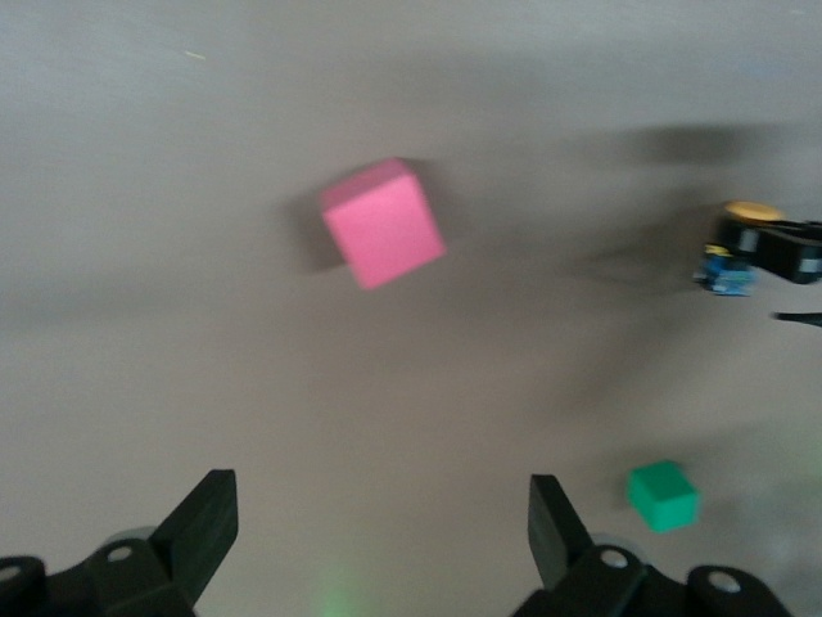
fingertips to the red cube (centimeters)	19.5
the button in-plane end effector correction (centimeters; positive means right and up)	(+29.8, +12.6)
